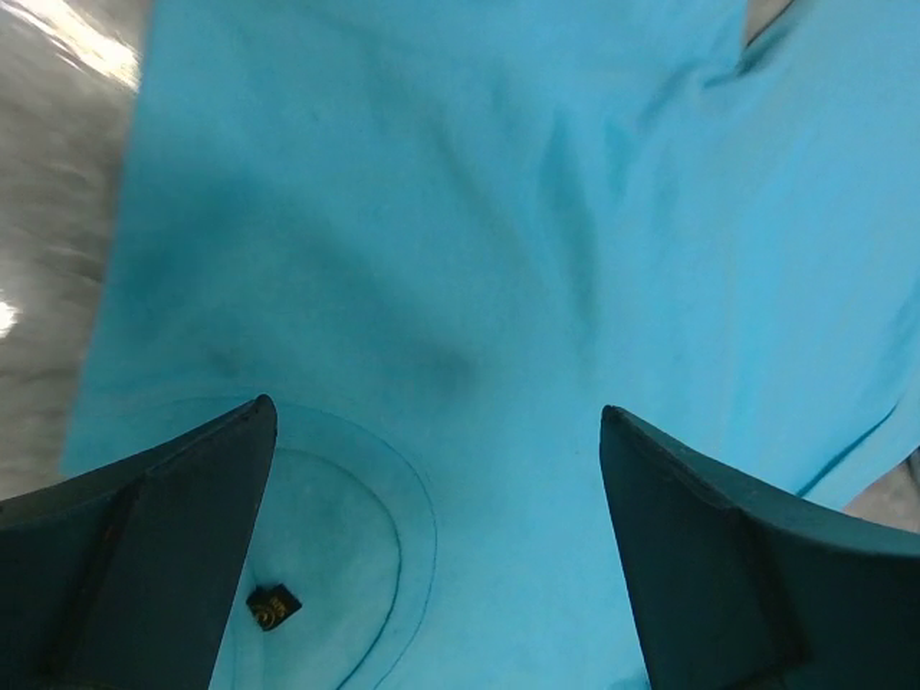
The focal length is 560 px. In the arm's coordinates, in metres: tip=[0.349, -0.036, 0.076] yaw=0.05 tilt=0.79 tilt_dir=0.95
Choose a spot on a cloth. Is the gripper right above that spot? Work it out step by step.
Cloth: at (454, 226)
Spot straight below the gripper: (349, 355)
Error right in the image: about 0.041 m
Error up in the image: about 0.044 m
Image right, in the arm's axes = (cos(yaw), sin(yaw)) = (cos(0.05), sin(0.05)) = (0.999, 0.050)
Image up, in the arm's axes = (-sin(yaw), cos(yaw)) = (-0.050, 0.999)
Move = error right * image right + error up * image up = 0.041 * (0.999, 0.050) + 0.044 * (-0.050, 0.999) = (0.039, 0.046) m
Target = tip + move = (0.349, -0.036) + (0.039, 0.046) = (0.388, 0.010) m
Distance to move = sqrt(0.039^2 + 0.046^2) = 0.060 m
Lined up (within 0.02 m)? 0.060 >= 0.02, so no
